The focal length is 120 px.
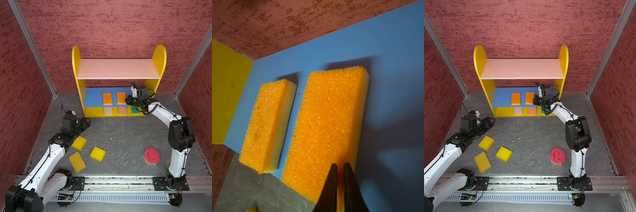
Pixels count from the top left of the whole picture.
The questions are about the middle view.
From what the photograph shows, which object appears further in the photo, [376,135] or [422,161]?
[376,135]

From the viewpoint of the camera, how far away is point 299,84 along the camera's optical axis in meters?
0.19

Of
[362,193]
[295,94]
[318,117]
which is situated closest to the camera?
[362,193]

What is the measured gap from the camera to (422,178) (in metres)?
0.07

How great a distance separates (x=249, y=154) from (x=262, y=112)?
0.181 ft

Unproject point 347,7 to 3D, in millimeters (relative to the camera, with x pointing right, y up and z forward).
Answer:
(62, 190, 235)

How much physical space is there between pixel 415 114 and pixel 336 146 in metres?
0.07

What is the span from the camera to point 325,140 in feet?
0.36

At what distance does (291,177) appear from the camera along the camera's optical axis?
0.12 metres

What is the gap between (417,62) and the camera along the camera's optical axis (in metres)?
0.09

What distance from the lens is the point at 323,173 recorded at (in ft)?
0.34

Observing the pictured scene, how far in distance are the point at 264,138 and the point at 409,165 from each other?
16.3 centimetres

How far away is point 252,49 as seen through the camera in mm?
544

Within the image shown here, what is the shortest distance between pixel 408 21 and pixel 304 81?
0.477 ft

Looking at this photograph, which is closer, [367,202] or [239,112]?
[367,202]

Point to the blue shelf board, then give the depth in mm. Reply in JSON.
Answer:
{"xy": [409, 64], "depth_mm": 95}

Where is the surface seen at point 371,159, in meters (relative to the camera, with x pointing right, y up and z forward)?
(0.046, -0.043, 0.097)

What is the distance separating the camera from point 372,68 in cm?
11.8
